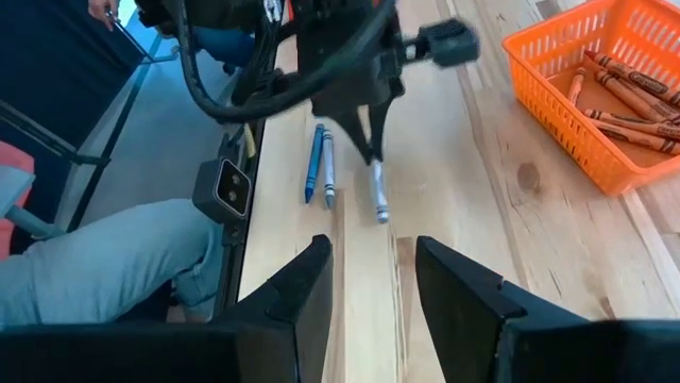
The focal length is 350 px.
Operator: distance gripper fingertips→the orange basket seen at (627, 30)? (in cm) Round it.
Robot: 32 centimeters
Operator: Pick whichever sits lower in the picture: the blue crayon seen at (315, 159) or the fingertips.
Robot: the fingertips
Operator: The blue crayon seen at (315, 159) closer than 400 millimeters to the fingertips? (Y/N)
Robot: Y
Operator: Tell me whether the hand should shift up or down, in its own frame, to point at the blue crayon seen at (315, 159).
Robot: down
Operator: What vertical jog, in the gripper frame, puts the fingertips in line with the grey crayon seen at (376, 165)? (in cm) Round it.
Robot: 3 centimeters down
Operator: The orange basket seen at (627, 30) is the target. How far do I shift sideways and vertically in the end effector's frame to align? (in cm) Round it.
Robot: 22 centimeters right, 8 centimeters up
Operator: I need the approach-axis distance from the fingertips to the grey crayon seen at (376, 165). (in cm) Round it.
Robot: 20 centimeters
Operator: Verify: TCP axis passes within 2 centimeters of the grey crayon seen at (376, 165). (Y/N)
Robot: N
